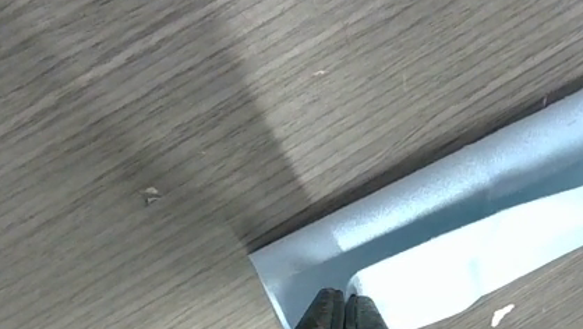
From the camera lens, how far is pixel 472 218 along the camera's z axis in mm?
162

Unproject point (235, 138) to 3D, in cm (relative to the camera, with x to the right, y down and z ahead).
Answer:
(-1.2, -0.5, 13.4)

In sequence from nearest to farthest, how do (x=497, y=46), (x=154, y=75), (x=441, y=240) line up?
1. (x=154, y=75)
2. (x=497, y=46)
3. (x=441, y=240)

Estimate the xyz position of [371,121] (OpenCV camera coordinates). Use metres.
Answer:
(0.019, -0.010, 0.143)

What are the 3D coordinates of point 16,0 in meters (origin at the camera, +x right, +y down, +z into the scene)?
(-0.046, -0.027, 0.109)

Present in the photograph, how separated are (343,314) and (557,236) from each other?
9.8 cm

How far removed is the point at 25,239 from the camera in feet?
0.429

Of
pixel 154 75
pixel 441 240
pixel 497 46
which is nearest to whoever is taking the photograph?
pixel 154 75

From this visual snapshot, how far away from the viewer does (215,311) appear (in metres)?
0.158

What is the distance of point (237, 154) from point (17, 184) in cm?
4.4

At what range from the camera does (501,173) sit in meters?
0.158

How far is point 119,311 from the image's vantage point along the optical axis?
0.148 m

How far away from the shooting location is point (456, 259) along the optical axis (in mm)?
174

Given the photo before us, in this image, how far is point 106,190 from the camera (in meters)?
0.131

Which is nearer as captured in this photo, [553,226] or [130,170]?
[130,170]

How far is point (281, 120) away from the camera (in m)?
0.136

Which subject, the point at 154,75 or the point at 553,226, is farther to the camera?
the point at 553,226

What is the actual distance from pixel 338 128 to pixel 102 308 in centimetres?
7.1

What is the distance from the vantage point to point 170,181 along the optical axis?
13.5 centimetres

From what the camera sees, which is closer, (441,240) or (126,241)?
(126,241)

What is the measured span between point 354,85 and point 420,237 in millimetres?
49

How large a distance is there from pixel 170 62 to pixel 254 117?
0.84 inches

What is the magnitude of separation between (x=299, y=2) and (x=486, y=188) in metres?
0.073
